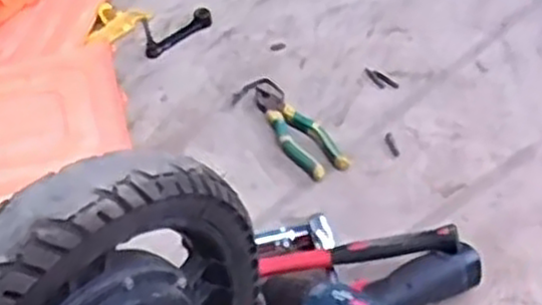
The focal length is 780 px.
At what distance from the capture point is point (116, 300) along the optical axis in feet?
1.714

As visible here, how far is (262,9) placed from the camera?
49.21 inches

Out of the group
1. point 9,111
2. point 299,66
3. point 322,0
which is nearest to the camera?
point 9,111

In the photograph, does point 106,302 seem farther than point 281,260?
No

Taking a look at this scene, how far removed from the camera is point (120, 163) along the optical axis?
1.663 ft

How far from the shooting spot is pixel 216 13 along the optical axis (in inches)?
49.22

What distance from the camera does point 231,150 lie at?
3.372 feet

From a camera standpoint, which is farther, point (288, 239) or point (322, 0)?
point (322, 0)

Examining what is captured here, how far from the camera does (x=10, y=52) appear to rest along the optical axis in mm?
1166

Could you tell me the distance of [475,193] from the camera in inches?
37.38

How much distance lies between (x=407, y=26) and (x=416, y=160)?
28.8 centimetres

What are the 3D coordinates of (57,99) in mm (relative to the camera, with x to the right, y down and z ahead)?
(-280, -70, 1032)

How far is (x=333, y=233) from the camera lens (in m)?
0.891

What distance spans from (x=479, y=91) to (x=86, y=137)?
541 millimetres

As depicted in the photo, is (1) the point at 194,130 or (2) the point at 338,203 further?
(1) the point at 194,130

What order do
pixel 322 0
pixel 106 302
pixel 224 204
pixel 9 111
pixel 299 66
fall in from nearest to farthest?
pixel 106 302, pixel 224 204, pixel 9 111, pixel 299 66, pixel 322 0

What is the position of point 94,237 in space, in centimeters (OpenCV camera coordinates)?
(-10.5, 5.1, 47.0)

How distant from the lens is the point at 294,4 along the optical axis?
1258 mm

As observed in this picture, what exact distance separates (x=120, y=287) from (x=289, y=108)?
57.0 cm

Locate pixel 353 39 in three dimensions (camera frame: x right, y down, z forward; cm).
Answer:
(12.7, -17.3, 118.2)

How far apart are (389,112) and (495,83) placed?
0.168 meters

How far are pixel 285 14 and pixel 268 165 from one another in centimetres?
33.8

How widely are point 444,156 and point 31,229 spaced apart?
660 millimetres
